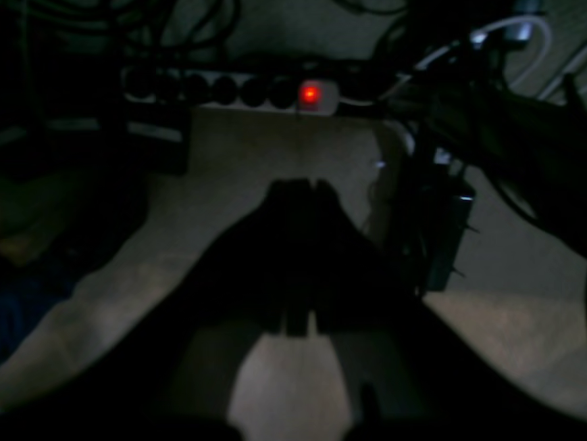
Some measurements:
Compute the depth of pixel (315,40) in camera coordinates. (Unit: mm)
about 491 mm

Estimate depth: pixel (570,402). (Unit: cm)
about 79.3 cm

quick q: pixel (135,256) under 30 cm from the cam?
nope

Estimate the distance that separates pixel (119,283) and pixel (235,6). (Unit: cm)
about 57.0 cm

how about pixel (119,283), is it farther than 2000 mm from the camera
nope

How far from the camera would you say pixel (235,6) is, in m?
about 0.483 m

